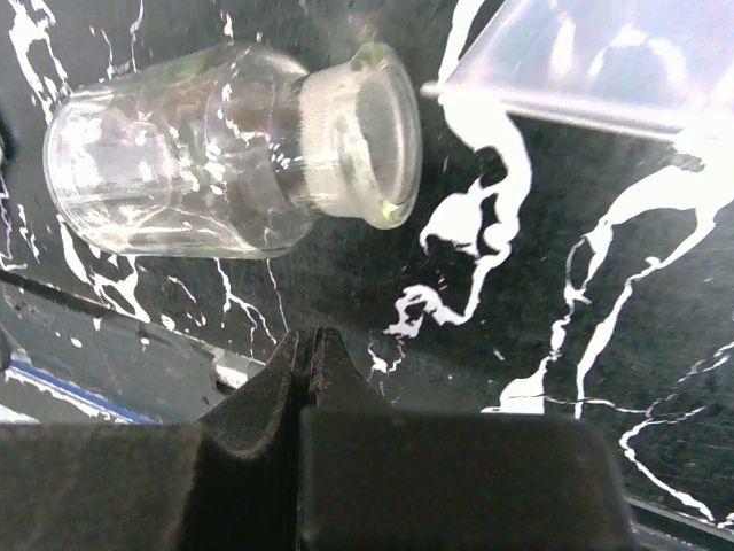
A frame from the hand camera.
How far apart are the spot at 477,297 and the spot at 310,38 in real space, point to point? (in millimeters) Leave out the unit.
79
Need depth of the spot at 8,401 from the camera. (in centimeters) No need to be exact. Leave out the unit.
30
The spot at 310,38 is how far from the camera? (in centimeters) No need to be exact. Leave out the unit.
12
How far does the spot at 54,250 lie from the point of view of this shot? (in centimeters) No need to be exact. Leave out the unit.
20
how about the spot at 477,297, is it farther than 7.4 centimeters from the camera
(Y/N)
Y
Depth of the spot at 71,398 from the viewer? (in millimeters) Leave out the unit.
261
